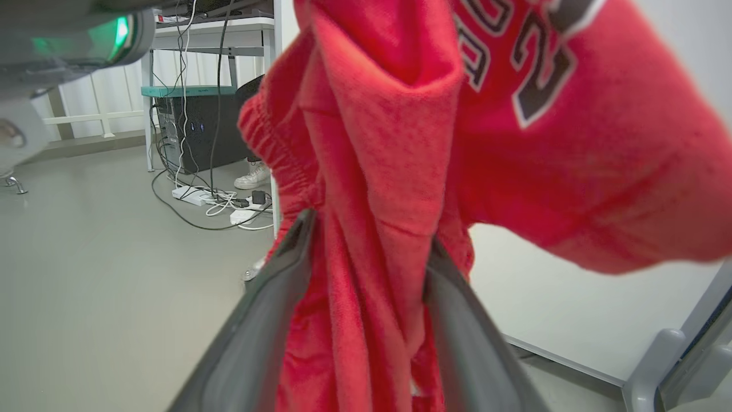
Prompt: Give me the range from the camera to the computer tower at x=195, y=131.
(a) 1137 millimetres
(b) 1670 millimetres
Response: (b) 1670 millimetres

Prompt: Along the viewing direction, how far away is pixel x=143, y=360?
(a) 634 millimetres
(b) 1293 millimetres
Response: (a) 634 millimetres

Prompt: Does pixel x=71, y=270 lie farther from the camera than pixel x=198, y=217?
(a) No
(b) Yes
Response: (a) No

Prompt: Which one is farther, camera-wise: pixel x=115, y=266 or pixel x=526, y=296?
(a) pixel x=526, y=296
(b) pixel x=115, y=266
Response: (b) pixel x=115, y=266

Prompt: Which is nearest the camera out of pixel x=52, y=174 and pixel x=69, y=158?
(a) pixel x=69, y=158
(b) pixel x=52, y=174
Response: (b) pixel x=52, y=174

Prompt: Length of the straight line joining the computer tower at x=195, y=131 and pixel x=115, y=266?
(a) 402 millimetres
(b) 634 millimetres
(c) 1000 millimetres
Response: (c) 1000 millimetres

